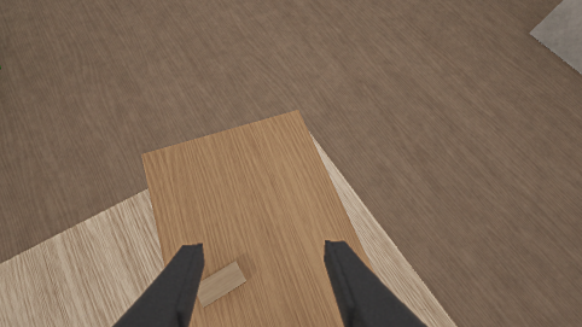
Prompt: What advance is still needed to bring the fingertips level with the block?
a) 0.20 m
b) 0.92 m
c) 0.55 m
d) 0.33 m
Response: a)

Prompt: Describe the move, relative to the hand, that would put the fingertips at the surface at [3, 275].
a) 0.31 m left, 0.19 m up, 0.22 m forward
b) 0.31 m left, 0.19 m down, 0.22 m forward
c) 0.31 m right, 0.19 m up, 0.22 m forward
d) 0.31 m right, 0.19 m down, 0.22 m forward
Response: b)

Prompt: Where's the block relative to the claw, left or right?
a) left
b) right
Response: a)

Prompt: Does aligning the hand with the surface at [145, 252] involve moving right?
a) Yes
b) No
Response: b)

